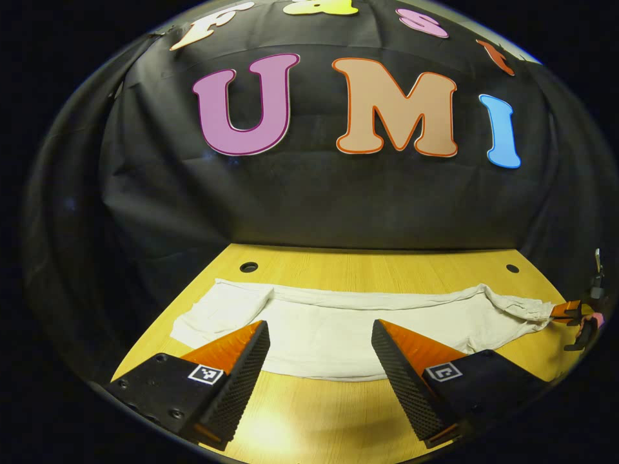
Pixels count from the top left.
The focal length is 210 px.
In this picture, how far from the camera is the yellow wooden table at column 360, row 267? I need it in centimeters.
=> approximately 53.4 centimeters
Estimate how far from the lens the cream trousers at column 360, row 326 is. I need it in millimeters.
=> approximately 345 millimeters
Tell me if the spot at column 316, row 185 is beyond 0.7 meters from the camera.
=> no
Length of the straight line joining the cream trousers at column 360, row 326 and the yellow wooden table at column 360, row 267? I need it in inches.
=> approximately 8.5 inches
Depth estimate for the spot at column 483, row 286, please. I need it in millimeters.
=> approximately 366 millimeters
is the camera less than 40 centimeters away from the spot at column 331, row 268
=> no
